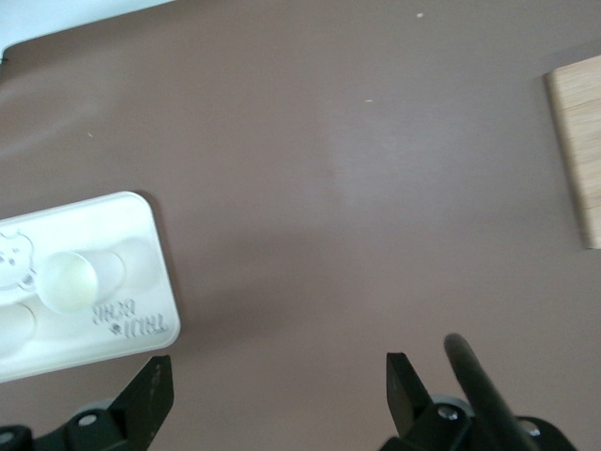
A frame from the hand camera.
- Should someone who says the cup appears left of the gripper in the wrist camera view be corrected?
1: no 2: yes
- 1
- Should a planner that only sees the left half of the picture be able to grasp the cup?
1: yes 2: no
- 1
